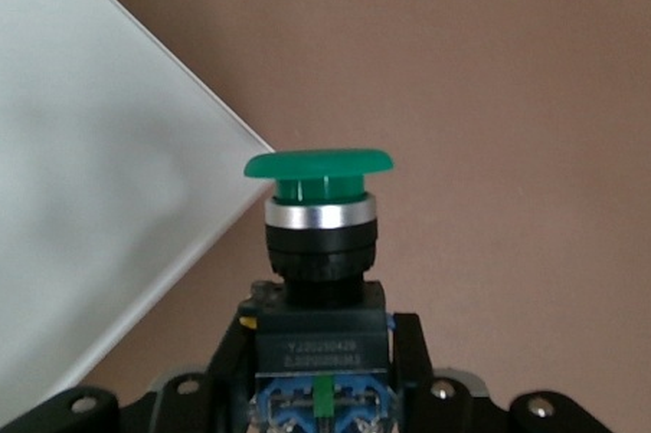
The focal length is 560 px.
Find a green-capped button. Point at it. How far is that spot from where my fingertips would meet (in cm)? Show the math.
Where the fingertips would meet: pixel (331, 345), depth ≈ 16.4 cm
Green-capped button: pixel (311, 177), depth ≈ 13.1 cm
Forward = object depth - fingertip depth = 13.1 - 16.4 = -3.3 cm
Right of the fingertips ≈ -0.2 cm
Down from the fingertips ≈ -5.2 cm
Straight-line distance = sqrt(forward^2 + right^2 + down^2) = sqrt((-3.3)^2 + (-0.2)^2 + (-5.2)^2) = 6.2 cm
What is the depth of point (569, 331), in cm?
40.3
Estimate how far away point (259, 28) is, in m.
0.38
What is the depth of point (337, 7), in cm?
38.9
